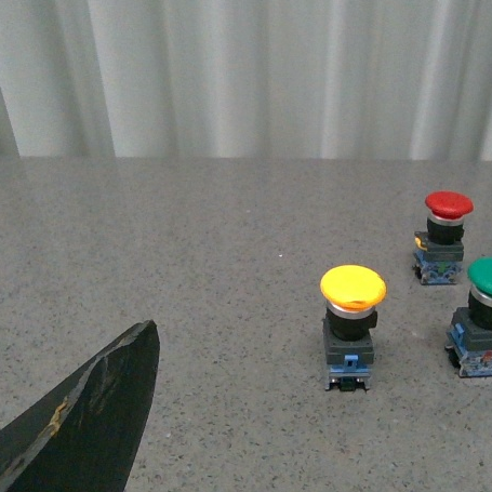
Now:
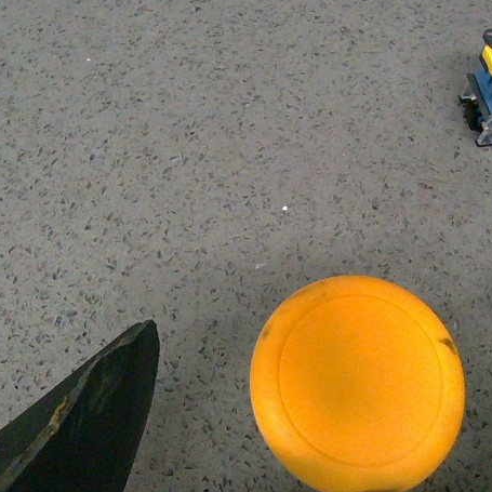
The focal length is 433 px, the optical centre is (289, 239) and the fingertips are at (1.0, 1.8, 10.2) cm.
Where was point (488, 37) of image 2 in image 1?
[417, 233]
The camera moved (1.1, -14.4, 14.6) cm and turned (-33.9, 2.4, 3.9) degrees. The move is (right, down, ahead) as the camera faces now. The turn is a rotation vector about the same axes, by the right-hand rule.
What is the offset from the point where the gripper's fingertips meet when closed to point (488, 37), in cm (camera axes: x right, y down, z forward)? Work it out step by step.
In image 1: (417, 233)
Lens distortion: small
With the camera's turn undone = (417, 233) rotated by (33.9, -2.4, -3.9) degrees = (412, -70)
Parallax in y = -70 − 37 = -107 px
Pixels from centre = -70 − 239 = -309 px
Depth = (focal length × move down − pixels from centre × move ahead) / parallax = (433 × (-14.4) − (-309) × 14.6) / (-107) = (-6235.2 − (-4511.4)) / (-107) = -1723.8 / (-107) = 16.1 cm
Right of the camera ≈ 7.5 cm
Down from the camera ≈ -7.7 cm
From the fingertips = (right, down, depth) − fingertips = (7.5, -7.7, 16.1) − (1.0, 1.8, 10.2) = (6.5, -9.5, 5.9) cm
Would closing now pinch that exact spot? no
